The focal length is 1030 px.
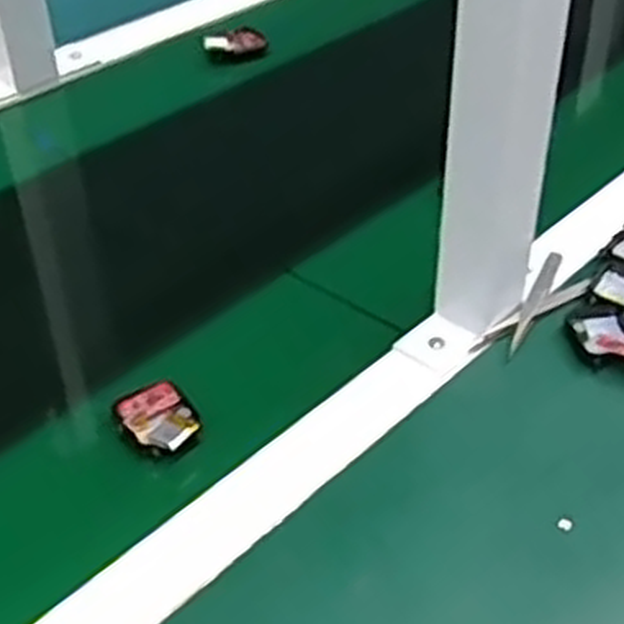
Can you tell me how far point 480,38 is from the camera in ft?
1.639

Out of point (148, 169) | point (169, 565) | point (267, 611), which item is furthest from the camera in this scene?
point (148, 169)

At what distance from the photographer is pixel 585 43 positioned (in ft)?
4.735

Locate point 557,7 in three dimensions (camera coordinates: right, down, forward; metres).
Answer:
(0.116, -0.144, 0.489)

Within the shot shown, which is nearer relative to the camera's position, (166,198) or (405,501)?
(405,501)

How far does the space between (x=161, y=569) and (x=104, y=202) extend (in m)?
0.457

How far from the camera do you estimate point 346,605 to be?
459 mm

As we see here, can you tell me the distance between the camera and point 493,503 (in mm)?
502

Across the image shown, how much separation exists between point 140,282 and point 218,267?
77 millimetres

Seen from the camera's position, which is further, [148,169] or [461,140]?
[148,169]

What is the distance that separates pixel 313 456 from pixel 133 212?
1.347 ft

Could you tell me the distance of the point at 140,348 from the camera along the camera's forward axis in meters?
0.949

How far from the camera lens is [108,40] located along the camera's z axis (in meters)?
0.869

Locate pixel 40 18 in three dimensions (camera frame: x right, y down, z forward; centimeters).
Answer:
(-19.6, -21.3, 80.4)

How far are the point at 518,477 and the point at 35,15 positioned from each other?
0.513 m

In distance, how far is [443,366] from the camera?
58.2 cm

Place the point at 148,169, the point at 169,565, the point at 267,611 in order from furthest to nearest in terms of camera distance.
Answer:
the point at 148,169, the point at 169,565, the point at 267,611

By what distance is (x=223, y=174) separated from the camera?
2.772 ft

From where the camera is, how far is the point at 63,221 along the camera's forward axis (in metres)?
0.905

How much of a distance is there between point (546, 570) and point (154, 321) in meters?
0.535

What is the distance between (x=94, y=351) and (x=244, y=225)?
0.205 metres

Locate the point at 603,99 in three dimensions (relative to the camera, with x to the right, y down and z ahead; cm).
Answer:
(41.7, -30.5, 146.4)
